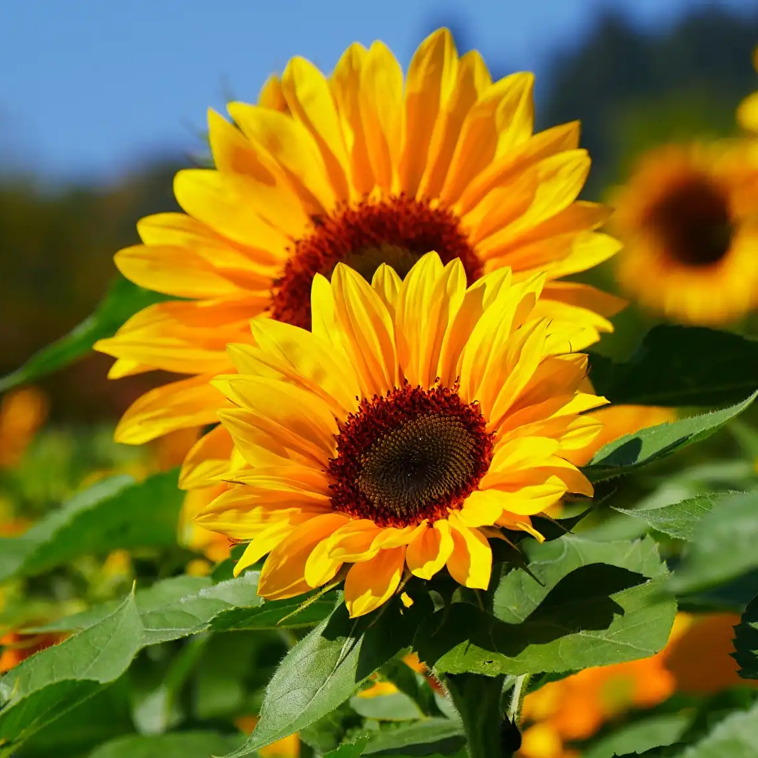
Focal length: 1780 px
Question: Give the true size of the red-brown disc florets near <367, 249> along its longest axis.
Answer: 59 mm

Question: what length is the yellow sunflower near <353, 215>
Answer: 158 mm

Question: depth of the yellow sunflower near <353, 215>
Answer: 543 mm

